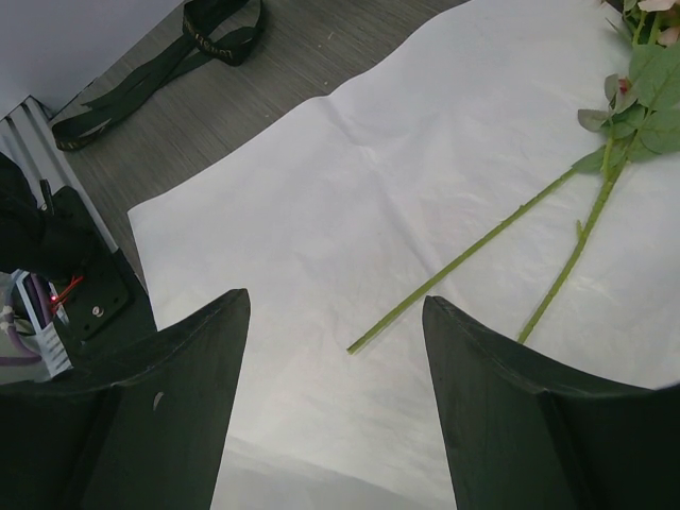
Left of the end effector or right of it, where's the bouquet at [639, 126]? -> Right.
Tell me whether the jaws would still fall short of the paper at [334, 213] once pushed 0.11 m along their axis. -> Yes.
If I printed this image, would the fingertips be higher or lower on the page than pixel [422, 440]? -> Higher.
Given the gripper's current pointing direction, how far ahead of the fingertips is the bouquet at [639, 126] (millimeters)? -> 187 mm.
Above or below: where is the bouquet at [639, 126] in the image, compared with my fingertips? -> Above.
